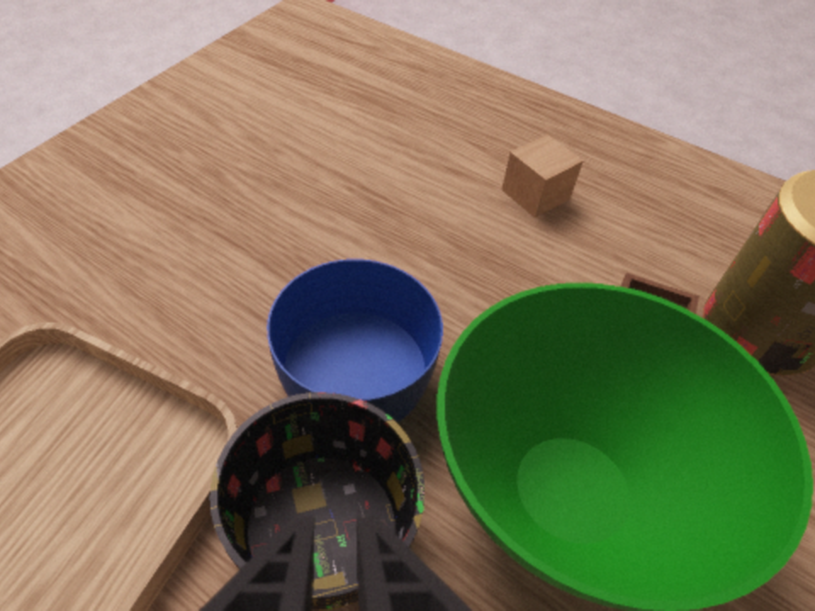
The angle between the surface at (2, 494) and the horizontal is 0 deg.
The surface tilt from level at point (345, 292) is 82 deg.
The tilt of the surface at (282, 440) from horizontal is 80 deg.
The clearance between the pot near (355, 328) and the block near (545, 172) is 0.145 meters.
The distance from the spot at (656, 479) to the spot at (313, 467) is 0.187 meters.
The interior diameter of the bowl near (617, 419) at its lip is 0.159 meters.
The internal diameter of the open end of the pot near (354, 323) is 0.099 meters.
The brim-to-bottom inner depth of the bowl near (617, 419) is 0.079 meters.
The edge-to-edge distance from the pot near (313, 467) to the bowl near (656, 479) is 0.013 meters.
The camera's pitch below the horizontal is 51 deg.
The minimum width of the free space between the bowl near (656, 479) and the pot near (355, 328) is 0.019 meters.
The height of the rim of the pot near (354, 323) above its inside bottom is 0.047 meters.
